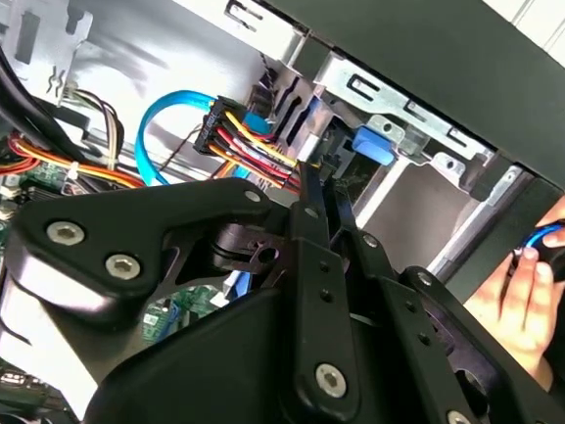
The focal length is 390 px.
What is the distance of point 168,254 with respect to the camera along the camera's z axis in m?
0.091

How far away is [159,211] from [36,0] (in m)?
0.187

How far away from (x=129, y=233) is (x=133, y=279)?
1.2 cm

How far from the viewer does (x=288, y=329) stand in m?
0.074

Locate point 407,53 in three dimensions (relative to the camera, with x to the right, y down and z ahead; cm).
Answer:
(4.2, -5.3, 12.9)

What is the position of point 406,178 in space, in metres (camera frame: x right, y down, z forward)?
(0.085, -0.023, 0.263)

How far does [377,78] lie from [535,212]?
9.6 cm

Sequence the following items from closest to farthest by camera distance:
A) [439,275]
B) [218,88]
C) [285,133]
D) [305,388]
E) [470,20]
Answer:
[305,388]
[470,20]
[439,275]
[285,133]
[218,88]

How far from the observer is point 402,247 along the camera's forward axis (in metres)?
0.238

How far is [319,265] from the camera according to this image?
93 mm

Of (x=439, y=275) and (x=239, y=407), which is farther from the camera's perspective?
(x=439, y=275)

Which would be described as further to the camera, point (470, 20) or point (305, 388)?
point (470, 20)

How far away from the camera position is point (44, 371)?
73 millimetres

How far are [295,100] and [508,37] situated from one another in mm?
117

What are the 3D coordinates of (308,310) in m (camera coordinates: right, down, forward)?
(0.005, 0.019, 0.076)

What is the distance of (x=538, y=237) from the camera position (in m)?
0.372

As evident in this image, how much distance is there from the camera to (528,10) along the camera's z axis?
0.969 ft

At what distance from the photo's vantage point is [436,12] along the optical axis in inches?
4.86

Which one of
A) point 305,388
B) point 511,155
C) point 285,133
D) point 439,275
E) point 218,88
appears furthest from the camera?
point 218,88

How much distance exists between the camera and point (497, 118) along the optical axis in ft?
0.474

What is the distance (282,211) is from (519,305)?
359 millimetres

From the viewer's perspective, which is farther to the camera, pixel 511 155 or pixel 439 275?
pixel 439 275
